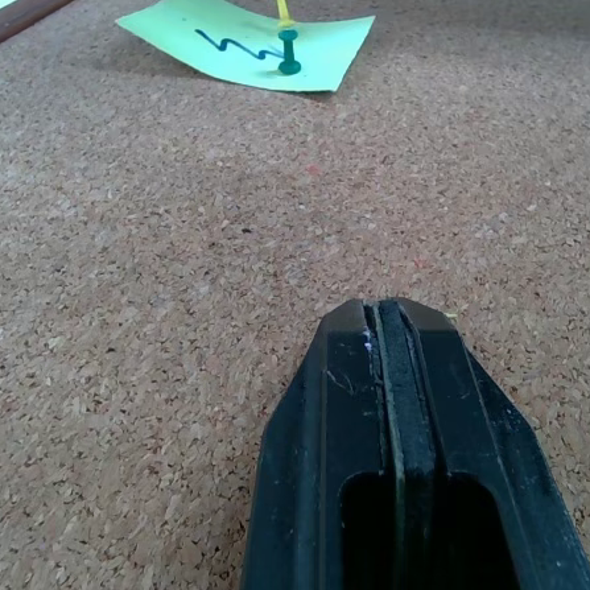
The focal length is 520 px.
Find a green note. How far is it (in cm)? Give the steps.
Pixel: (229, 42)
Edges: (126, 16), (351, 59)
Apparent span = √((351 - 126)² + (59 - 16)²) = 229 px
Real span ≈ 8.4 cm
Depth = focal length · real span / apparent span = 520 · 8.4 / 229 = 19.1 cm
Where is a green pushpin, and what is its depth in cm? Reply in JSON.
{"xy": [291, 66], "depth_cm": 18.1}
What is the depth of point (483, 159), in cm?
15.1
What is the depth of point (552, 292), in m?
0.12
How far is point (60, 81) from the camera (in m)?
0.18
